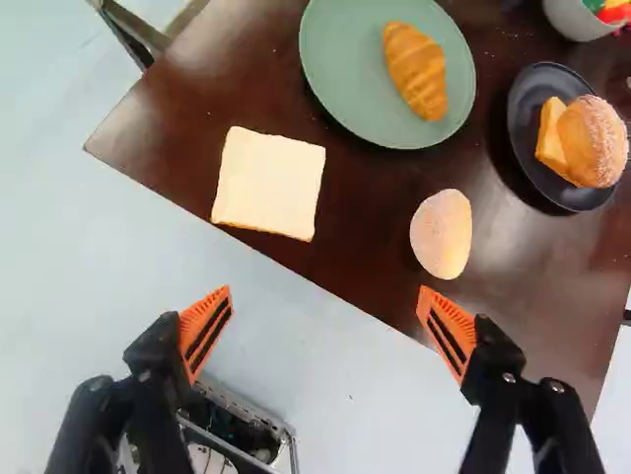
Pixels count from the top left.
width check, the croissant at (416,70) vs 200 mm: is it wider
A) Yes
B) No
B) No
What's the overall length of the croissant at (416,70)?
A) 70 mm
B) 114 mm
B) 114 mm
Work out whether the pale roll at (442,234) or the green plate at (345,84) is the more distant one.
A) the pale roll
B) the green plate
B) the green plate
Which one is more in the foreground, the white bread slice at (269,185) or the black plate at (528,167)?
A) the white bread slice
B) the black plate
A) the white bread slice
